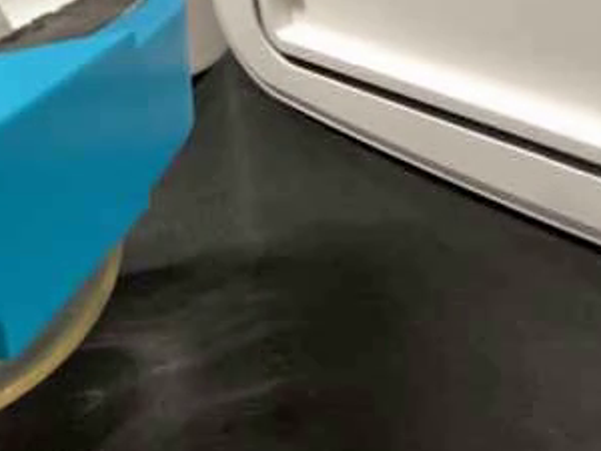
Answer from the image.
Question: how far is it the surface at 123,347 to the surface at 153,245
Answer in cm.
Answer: 3.9 cm.

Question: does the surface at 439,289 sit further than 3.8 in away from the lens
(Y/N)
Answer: Y.

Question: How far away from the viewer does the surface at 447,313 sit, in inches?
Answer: 8.8 in.

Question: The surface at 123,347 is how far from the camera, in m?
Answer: 0.235 m.

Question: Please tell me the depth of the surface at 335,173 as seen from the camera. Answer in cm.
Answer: 27.6 cm.

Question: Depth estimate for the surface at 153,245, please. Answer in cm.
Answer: 26.4 cm.

